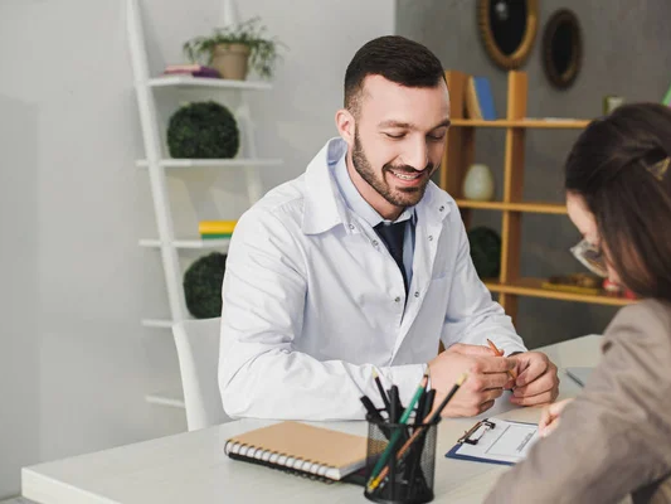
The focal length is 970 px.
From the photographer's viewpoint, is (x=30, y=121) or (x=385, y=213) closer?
(x=385, y=213)

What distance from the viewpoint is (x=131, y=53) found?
336cm

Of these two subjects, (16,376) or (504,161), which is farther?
(504,161)

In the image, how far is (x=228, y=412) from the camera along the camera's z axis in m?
1.67

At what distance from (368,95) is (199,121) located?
4.94 ft

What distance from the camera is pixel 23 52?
3.04 metres

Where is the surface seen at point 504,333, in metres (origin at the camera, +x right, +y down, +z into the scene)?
(0.36, 0.17, 2.07)

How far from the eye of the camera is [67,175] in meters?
3.19

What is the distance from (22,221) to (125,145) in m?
0.48

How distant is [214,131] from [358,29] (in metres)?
1.14

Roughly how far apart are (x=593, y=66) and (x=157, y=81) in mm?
3289

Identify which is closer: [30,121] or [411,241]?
[411,241]

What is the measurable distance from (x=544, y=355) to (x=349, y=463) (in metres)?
0.63

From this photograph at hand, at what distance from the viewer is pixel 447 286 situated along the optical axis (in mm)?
2124

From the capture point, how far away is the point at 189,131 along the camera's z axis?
3.30 meters

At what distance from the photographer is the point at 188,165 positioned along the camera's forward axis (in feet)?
10.8

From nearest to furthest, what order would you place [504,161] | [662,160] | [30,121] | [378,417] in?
1. [662,160]
2. [378,417]
3. [30,121]
4. [504,161]

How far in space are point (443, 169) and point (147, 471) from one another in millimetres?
3195

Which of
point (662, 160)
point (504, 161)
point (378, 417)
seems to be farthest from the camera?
point (504, 161)

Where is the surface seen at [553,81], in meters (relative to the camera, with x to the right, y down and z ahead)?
(1.21, -0.95, 5.38)

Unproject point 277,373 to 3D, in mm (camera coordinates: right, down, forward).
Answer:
(-96, 202, 1612)

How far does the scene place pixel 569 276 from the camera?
4.37m

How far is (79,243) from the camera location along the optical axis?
324 cm
